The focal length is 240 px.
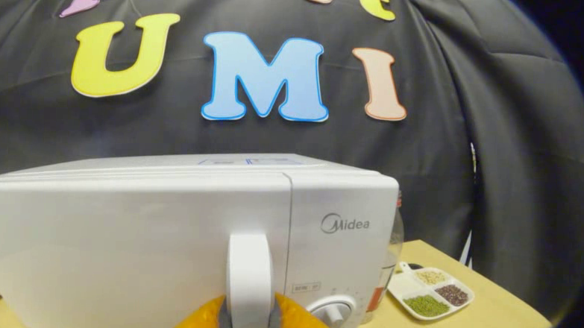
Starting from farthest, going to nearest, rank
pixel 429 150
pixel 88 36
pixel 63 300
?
1. pixel 429 150
2. pixel 88 36
3. pixel 63 300

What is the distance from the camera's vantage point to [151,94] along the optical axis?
1.715 ft

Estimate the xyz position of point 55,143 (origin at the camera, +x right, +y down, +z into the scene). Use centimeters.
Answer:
(-62.2, -9.0, 40.3)

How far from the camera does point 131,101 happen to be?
1.648 feet

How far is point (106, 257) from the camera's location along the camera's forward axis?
0.108 meters

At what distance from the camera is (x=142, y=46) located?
1.690 ft

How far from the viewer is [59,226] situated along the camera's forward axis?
3.78 inches

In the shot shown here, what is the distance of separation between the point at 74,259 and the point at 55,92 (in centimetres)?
68.0

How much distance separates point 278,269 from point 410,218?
2.398 feet

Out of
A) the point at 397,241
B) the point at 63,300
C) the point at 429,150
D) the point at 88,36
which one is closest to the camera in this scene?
the point at 63,300

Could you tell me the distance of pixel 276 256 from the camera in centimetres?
13.7

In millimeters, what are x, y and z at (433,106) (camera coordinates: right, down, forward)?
(570, -269, 801)

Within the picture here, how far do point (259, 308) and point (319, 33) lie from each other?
33.65 inches

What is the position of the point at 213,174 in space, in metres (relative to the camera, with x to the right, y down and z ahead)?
(-0.047, 0.007, 0.138)

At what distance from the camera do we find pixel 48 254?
91 mm

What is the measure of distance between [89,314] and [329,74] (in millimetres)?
794

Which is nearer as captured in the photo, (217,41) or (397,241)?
(397,241)

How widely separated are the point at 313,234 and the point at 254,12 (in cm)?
80.7

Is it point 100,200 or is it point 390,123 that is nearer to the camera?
point 100,200

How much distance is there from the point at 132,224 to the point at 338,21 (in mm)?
942

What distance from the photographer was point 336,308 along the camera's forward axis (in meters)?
0.149

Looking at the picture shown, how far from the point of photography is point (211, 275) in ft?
0.419

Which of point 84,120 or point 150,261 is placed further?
point 84,120
